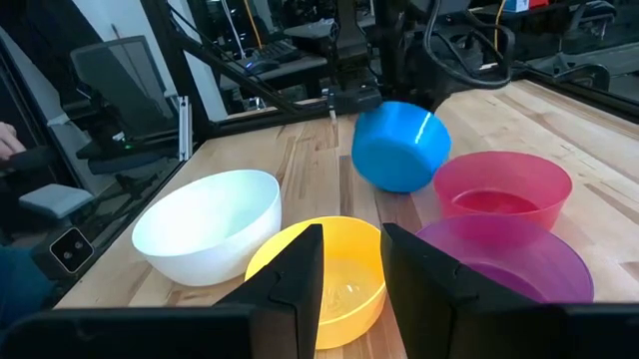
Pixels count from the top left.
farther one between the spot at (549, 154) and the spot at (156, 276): The spot at (549, 154).
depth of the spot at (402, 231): 97 mm.
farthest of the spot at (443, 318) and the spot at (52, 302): The spot at (52, 302).
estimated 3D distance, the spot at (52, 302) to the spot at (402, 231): 421 mm.
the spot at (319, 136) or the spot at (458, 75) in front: The spot at (458, 75).
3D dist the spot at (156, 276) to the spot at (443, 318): 367 mm.
